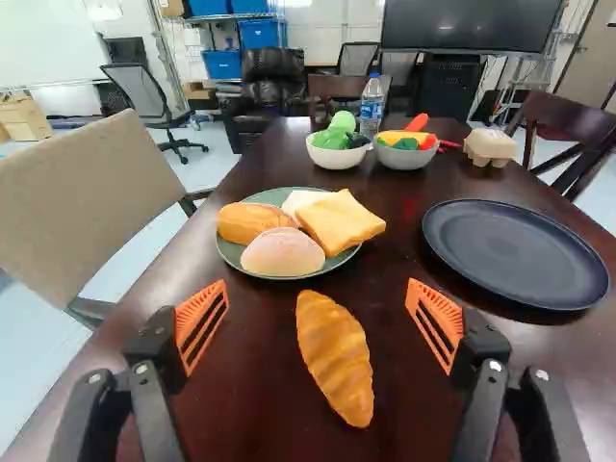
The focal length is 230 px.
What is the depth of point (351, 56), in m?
2.397
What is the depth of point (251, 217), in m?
0.351
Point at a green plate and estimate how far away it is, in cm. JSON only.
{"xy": [271, 197], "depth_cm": 48.3}
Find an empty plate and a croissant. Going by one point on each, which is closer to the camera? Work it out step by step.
Empty plate: pixel (515, 252), depth: about 36.4 cm
Croissant: pixel (336, 361), depth: about 20.6 cm
Comparison: 20.6 < 36.4
Closer: croissant
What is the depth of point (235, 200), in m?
0.495
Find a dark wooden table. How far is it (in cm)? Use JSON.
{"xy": [242, 390], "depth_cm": 22.2}
